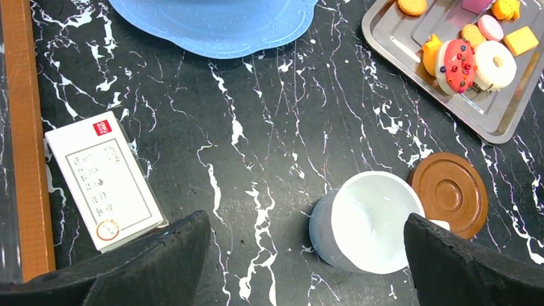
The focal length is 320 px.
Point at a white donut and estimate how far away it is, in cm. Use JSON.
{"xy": [496, 69], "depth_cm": 43.2}
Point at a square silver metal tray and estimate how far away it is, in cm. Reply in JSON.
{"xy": [397, 32], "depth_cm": 44.0}
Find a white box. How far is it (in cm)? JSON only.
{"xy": [115, 200], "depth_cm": 27.0}
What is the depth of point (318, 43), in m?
0.40
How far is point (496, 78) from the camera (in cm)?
43.0
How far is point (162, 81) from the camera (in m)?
0.34
